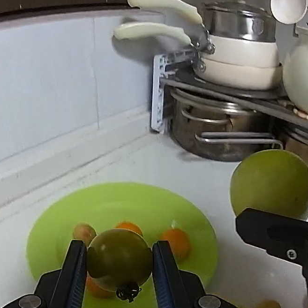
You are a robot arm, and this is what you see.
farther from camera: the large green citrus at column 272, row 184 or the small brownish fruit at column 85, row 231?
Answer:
The small brownish fruit lies farther out.
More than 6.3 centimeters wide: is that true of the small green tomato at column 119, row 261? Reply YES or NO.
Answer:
NO
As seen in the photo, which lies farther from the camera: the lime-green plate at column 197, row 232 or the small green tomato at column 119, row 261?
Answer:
It's the lime-green plate.
